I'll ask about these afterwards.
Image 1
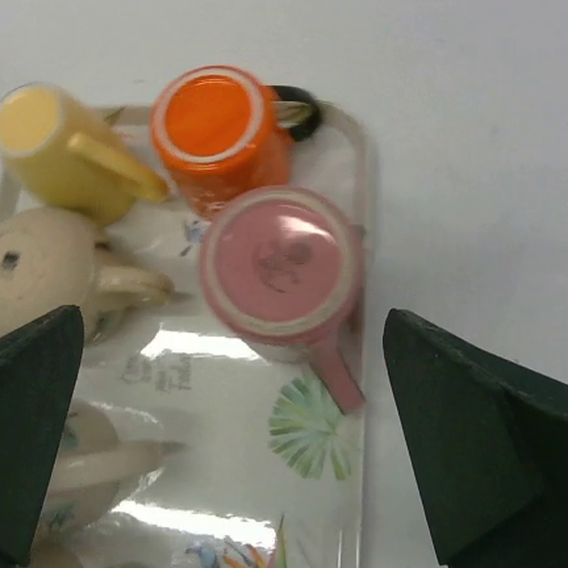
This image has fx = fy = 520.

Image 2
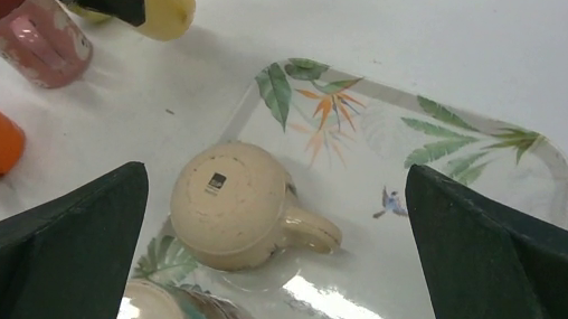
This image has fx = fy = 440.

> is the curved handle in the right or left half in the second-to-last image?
left
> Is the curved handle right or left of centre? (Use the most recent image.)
left
